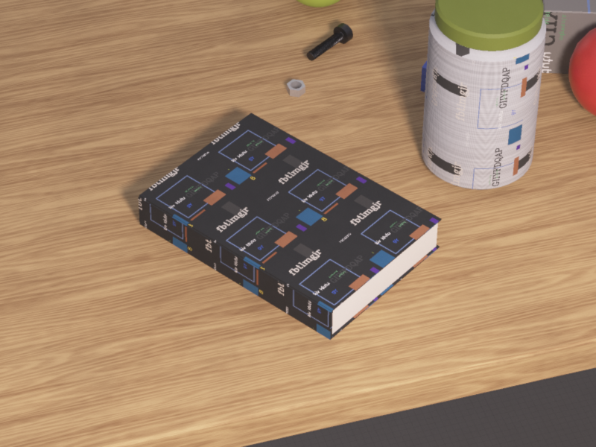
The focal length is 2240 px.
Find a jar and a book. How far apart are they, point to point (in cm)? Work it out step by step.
Jar: at (483, 90), depth ~ 158.4 cm
Book: at (290, 224), depth ~ 158.5 cm
Difference in the image plane ~ 16.6 cm
Depth difference = 158.5 - 158.4 = 0.1 cm
Total distance = sqrt(difference in the image plane**2 + depth difference**2) = sqrt(16.6**2 + 0.1**2) = 16.6 cm
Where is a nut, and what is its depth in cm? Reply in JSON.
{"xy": [296, 85], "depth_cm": 173.9}
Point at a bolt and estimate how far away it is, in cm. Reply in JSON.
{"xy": [338, 36], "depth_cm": 177.2}
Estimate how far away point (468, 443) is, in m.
2.485
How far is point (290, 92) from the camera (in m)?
1.730
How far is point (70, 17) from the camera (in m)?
1.804
